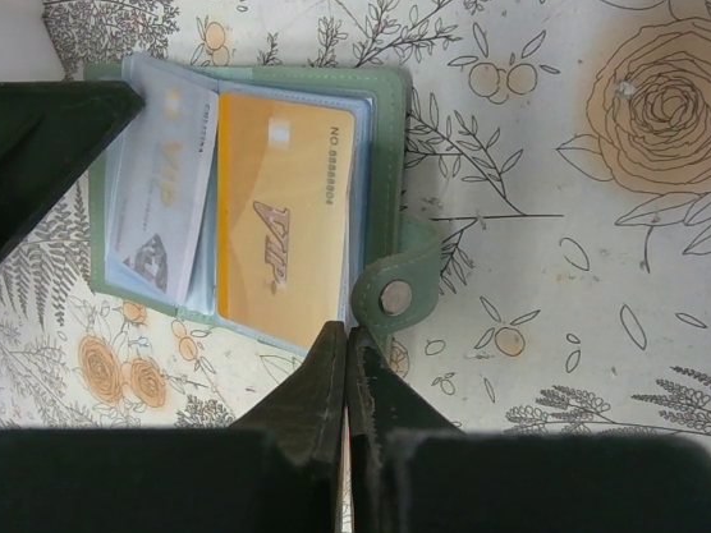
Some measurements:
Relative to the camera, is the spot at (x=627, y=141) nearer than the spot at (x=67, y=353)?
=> Yes
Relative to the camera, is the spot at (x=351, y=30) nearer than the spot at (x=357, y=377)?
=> No
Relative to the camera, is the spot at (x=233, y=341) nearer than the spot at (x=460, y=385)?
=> No
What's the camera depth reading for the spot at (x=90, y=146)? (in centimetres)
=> Approximately 21.1 centimetres.
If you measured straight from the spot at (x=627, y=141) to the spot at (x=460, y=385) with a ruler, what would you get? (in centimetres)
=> About 8.9 centimetres, straight-line.
